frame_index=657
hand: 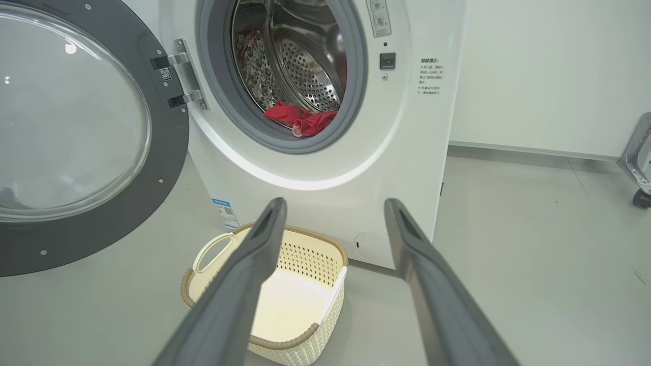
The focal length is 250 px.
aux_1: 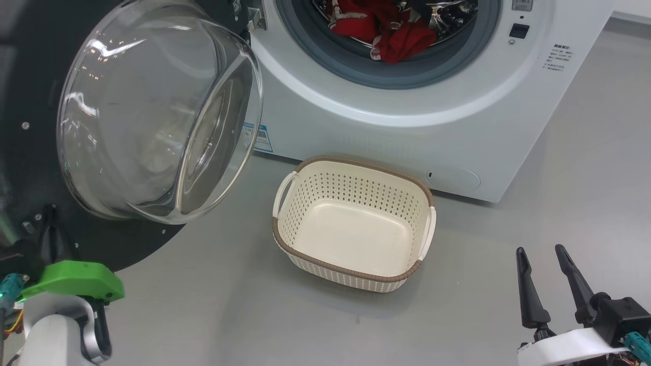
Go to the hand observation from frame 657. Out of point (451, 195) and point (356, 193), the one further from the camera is point (451, 195).
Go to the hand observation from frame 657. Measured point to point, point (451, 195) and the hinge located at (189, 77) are 80.4cm apart.
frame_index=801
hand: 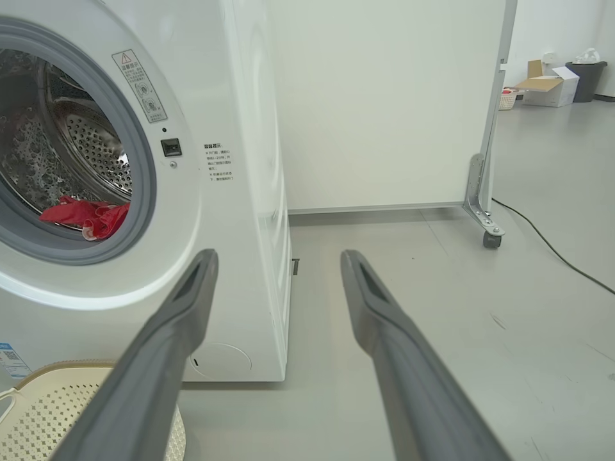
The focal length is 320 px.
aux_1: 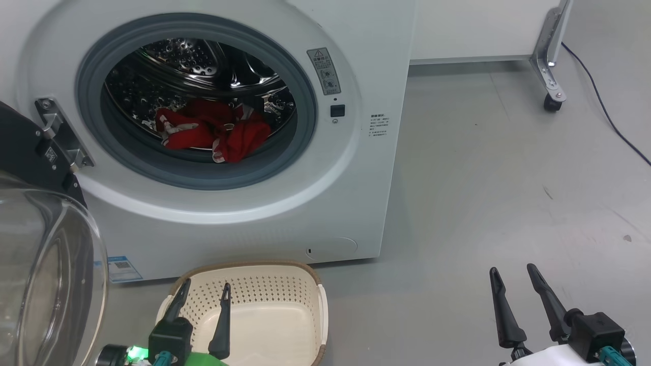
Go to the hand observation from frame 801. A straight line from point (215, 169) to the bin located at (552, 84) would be 303.9cm long.
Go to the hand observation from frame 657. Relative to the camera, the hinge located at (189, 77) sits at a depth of 49.2cm.
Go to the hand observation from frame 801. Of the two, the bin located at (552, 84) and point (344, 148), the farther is the bin located at (552, 84).
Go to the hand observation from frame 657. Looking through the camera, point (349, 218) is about 53.9cm away.
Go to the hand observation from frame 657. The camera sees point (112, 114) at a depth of 38.6cm.
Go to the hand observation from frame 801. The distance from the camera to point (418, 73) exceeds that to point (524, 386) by 29.6cm.
